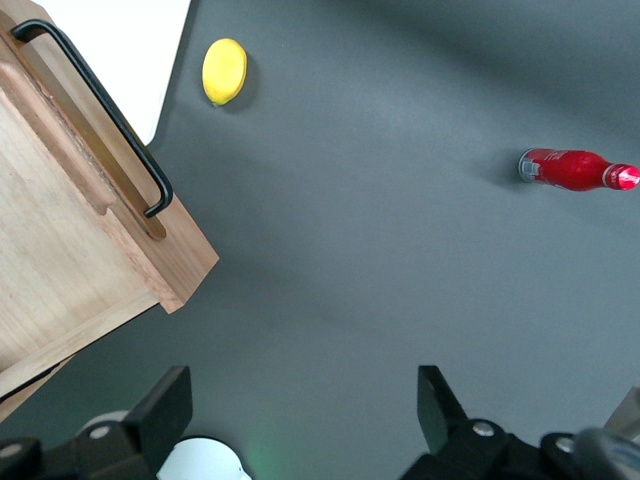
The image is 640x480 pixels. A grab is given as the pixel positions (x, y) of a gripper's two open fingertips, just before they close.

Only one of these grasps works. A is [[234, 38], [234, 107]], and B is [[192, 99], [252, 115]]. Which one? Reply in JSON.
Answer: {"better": "A", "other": "slips"}

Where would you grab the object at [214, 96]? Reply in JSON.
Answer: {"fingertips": [[201, 69], [253, 81]]}

